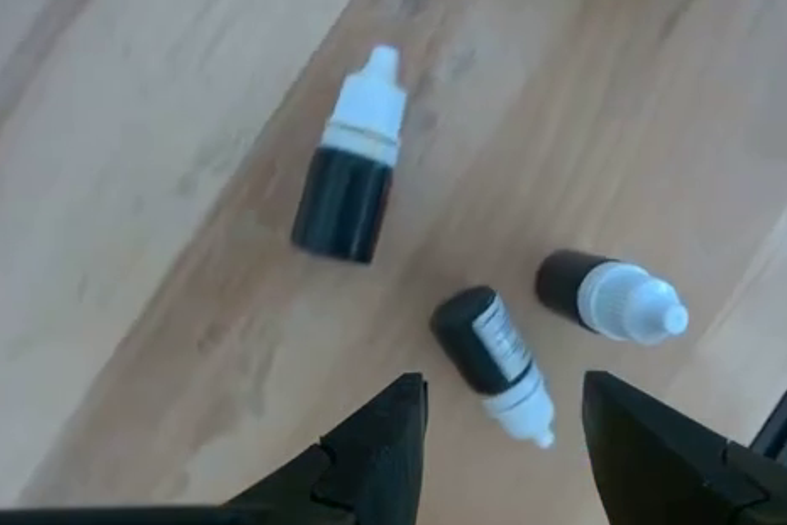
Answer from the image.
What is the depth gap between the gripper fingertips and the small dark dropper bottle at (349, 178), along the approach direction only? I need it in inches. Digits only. 1.0
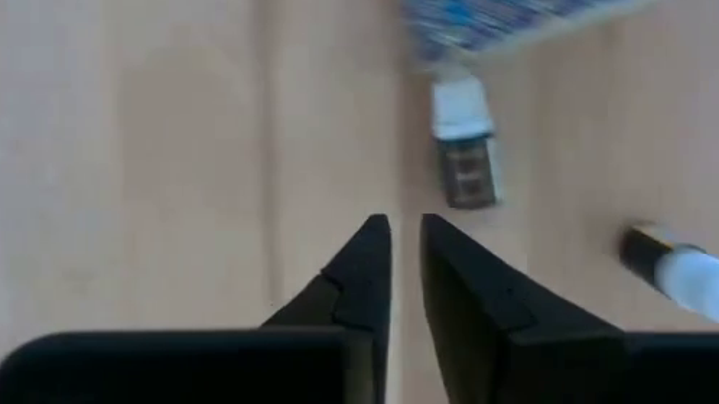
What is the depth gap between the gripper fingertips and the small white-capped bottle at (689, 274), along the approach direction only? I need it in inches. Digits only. 0.7
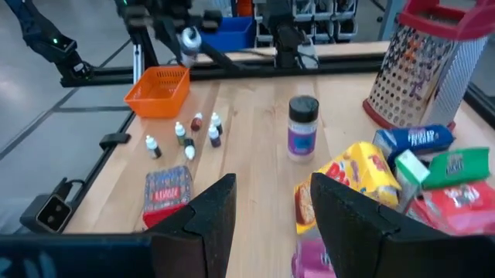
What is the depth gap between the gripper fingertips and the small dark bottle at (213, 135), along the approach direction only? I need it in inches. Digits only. 13.5
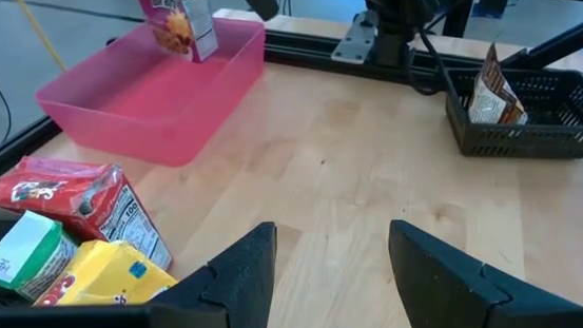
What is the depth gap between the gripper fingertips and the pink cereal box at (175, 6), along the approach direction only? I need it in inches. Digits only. 15.2
